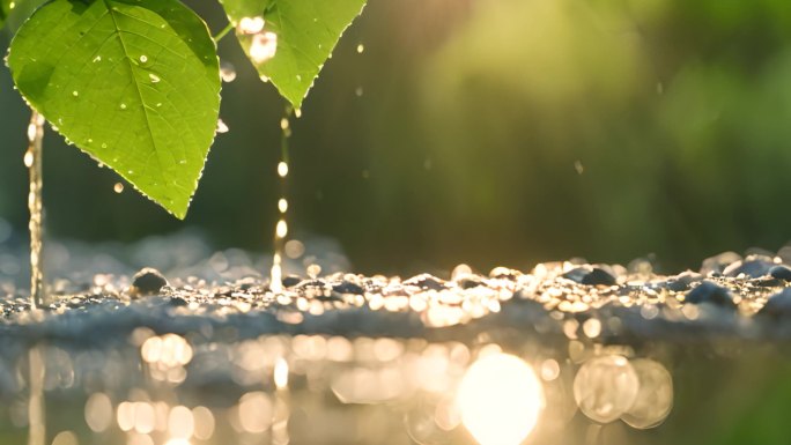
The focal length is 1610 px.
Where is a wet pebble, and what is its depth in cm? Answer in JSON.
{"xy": [590, 276], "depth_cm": 49.5}
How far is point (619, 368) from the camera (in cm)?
38.1
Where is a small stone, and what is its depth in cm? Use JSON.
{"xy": [749, 268], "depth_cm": 49.9}
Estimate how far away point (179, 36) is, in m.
0.33
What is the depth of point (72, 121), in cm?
33.4
